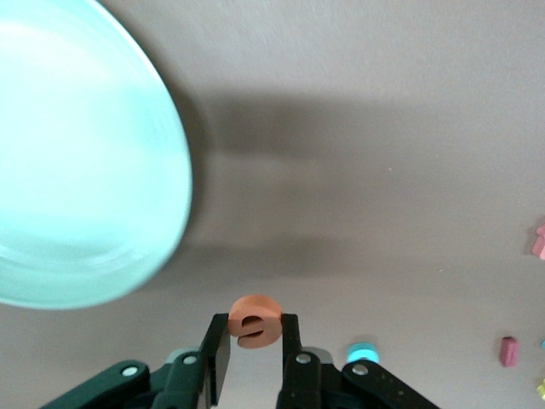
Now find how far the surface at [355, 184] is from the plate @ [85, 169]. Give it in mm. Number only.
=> 167
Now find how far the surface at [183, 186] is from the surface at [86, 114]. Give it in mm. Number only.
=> 68
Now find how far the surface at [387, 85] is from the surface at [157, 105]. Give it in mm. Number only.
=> 129
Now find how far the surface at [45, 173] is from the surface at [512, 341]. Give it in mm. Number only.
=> 364
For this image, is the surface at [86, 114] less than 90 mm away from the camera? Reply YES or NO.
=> NO
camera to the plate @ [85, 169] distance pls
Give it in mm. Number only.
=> 198
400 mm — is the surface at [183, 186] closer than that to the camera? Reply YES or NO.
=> YES
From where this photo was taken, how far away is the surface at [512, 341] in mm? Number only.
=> 268
